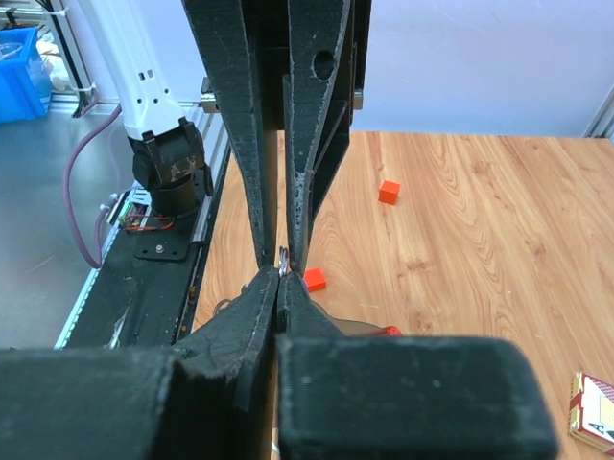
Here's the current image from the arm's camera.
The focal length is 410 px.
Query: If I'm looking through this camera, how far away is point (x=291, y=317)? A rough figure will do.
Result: 10 cm
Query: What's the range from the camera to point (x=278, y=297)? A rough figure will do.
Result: 11 cm
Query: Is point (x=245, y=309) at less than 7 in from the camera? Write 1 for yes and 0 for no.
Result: 1
